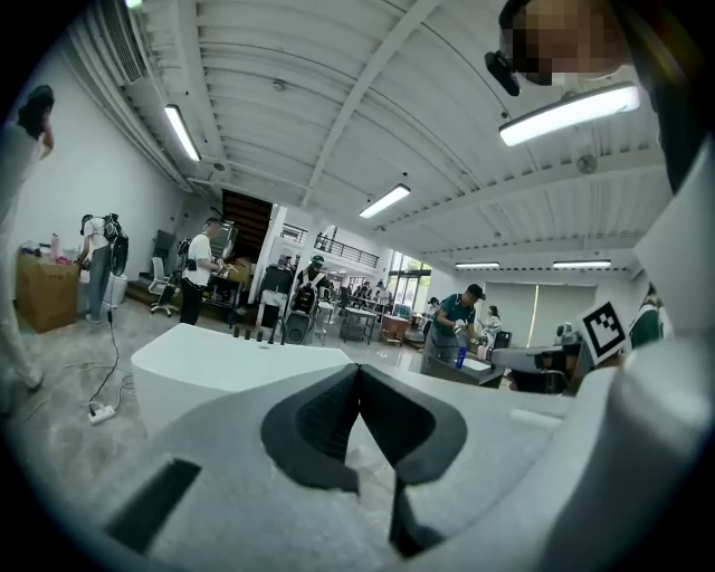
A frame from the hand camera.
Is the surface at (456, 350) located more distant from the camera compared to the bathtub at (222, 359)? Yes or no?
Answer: yes
